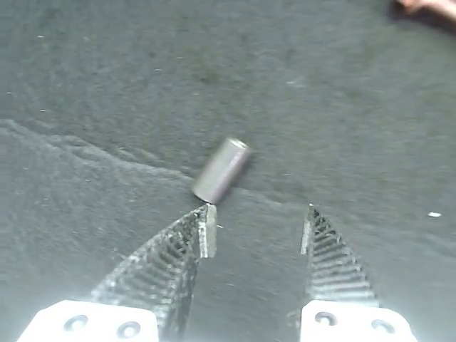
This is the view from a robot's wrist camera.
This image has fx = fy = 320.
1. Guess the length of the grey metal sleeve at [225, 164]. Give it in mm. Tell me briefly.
That's around 42 mm.
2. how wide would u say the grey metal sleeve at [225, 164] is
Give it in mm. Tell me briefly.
Looks like 19 mm.
